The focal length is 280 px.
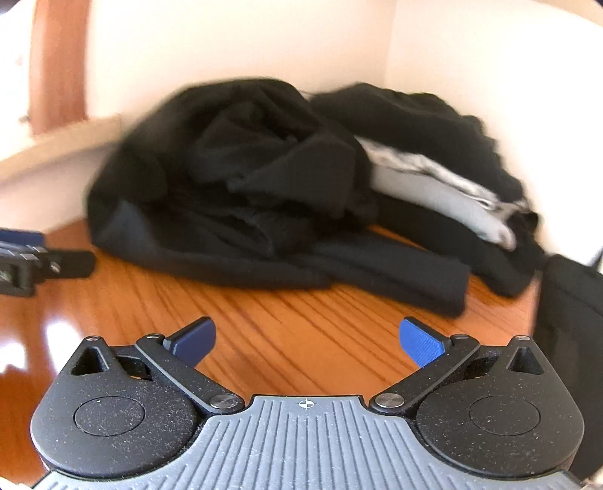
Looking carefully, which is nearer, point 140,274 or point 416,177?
point 140,274

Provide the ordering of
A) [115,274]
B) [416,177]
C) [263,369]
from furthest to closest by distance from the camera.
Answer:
1. [416,177]
2. [115,274]
3. [263,369]

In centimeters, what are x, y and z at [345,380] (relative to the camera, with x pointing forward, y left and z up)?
(15.2, -2.2, -7.5)

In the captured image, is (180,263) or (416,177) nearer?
(180,263)

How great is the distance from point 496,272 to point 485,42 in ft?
1.50

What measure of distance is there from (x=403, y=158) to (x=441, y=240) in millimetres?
135

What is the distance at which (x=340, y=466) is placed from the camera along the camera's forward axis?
0.132 feet

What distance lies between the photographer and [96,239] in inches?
8.40

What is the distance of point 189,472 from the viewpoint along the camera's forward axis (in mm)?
36

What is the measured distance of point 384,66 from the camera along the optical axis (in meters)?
0.48

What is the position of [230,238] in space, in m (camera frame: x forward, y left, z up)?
(0.223, 0.062, 0.010)

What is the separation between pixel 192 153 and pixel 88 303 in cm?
15.8

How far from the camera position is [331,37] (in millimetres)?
377

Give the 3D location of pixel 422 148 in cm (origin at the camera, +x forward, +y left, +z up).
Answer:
(33.2, -14.9, 13.3)

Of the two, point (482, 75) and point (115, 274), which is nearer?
point (115, 274)

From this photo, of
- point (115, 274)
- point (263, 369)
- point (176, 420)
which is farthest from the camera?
point (115, 274)

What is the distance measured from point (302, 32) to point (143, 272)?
40.1cm

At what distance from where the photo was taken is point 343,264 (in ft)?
0.72

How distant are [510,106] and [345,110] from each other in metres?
0.32

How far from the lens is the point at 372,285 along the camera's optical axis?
0.21 m

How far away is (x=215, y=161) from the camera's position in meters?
0.22

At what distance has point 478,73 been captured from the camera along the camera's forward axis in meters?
0.39

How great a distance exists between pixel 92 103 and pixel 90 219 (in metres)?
0.14
